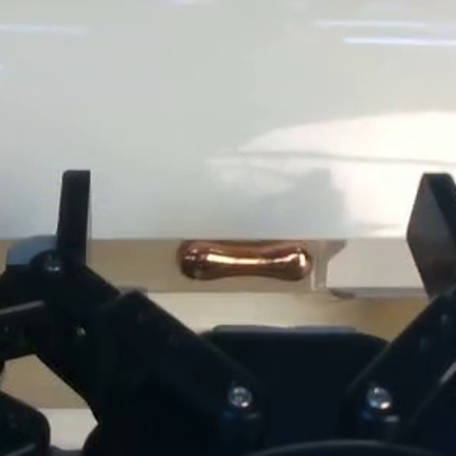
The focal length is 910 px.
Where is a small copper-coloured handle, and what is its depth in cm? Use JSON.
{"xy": [204, 258], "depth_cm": 29.5}
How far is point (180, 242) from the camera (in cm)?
29.4
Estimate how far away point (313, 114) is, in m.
0.289
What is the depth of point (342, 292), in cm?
30.6
